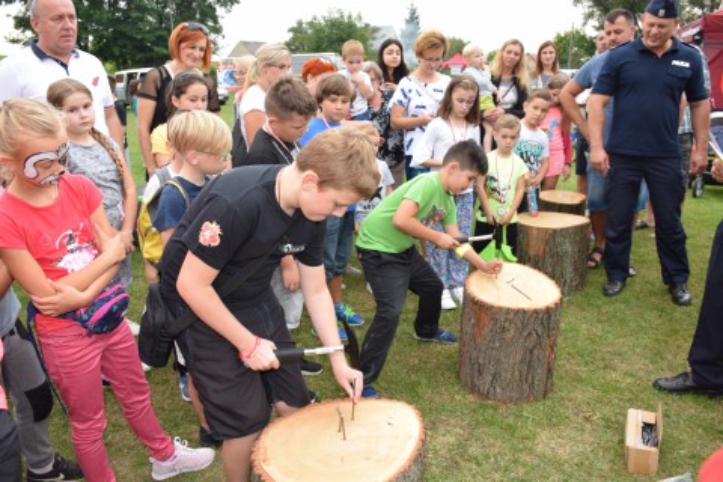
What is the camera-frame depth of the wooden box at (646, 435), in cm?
260.5
